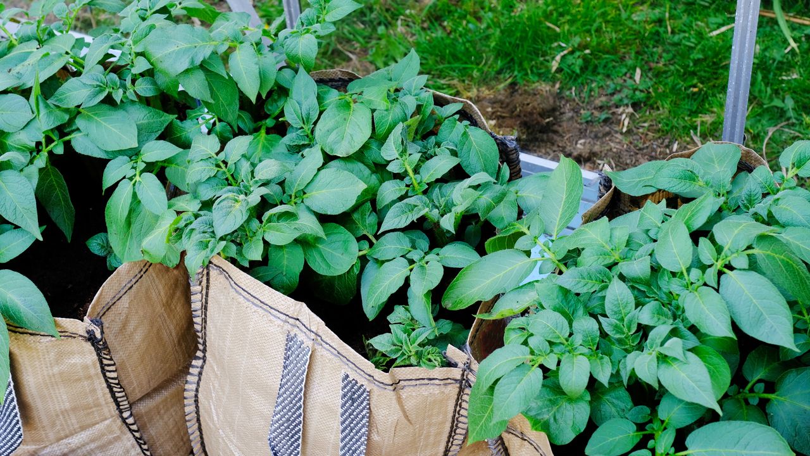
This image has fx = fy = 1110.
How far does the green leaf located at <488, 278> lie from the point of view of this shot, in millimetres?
Around 1095 millimeters.
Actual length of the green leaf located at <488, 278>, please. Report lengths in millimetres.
Around 100 millimeters.
